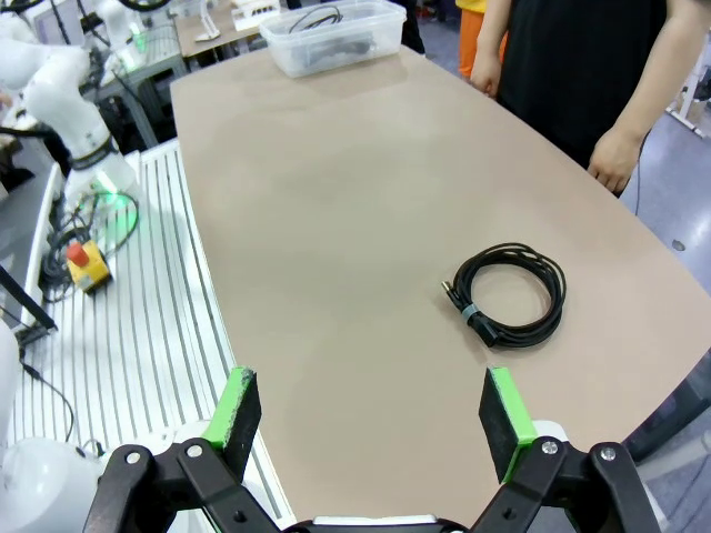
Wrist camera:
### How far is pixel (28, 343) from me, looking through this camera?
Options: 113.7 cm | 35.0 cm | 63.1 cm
63.1 cm

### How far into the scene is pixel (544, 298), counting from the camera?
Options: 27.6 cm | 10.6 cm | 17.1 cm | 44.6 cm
44.6 cm

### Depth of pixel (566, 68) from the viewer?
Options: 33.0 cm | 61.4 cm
61.4 cm

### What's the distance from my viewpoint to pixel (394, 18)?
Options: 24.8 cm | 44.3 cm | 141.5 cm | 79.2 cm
79.2 cm

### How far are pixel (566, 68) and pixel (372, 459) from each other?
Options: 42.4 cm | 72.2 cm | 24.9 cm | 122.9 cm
72.2 cm

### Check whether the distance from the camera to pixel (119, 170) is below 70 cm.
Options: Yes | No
No

